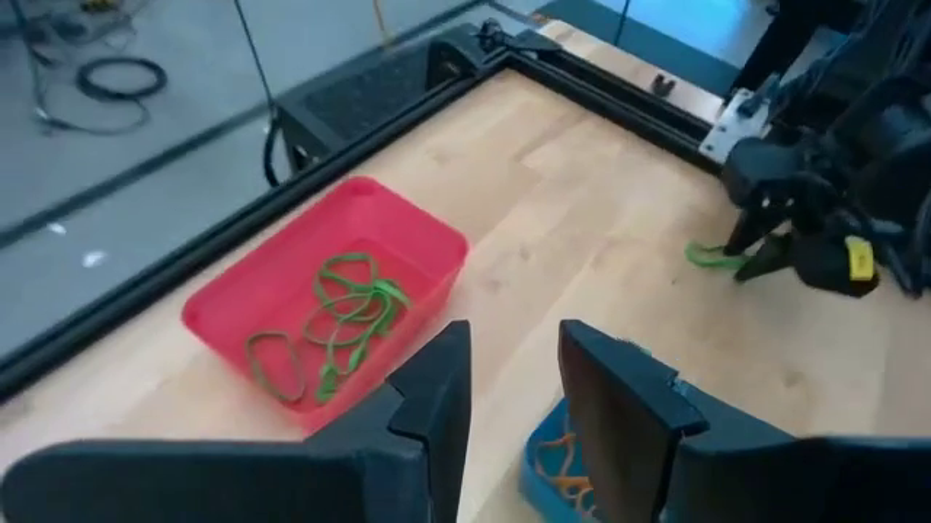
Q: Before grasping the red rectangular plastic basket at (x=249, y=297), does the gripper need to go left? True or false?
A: True.
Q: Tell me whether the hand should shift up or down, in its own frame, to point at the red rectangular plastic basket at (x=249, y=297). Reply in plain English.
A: In the gripper's frame, pointing straight at the red rectangular plastic basket at (x=249, y=297) requires the gripper to move down.
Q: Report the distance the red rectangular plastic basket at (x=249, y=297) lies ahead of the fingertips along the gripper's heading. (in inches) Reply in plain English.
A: In the pointing direction, the distance still to close between the jaws and the red rectangular plastic basket at (x=249, y=297) is 9.2 inches.
